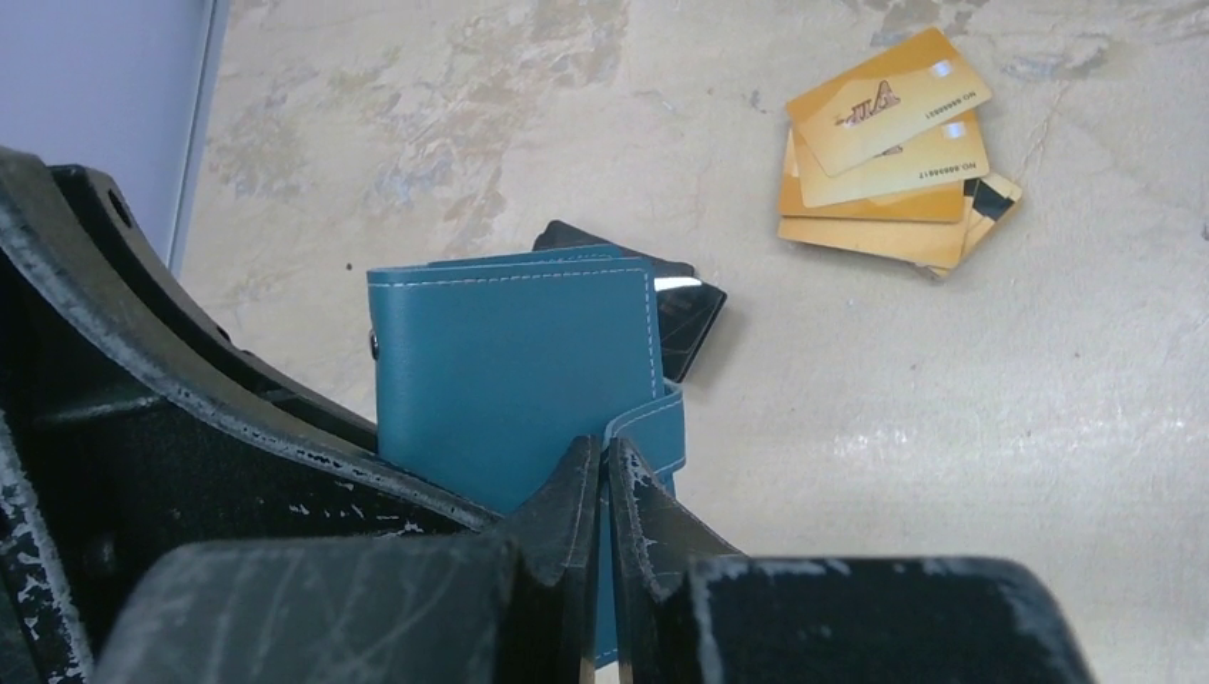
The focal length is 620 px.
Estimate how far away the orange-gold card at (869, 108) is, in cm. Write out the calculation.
Physical span ≈ 8.6 cm
Endpoints: (805, 141), (966, 61)
Span in pixels = √((966 − 805)² + (141 − 61)²) = 180 px
Distance = focal length × physical span / span in pixels = 620 × 8.6 / 180 = 29.6 cm
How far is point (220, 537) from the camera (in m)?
0.107
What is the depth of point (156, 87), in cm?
58.5
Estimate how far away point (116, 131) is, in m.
0.549
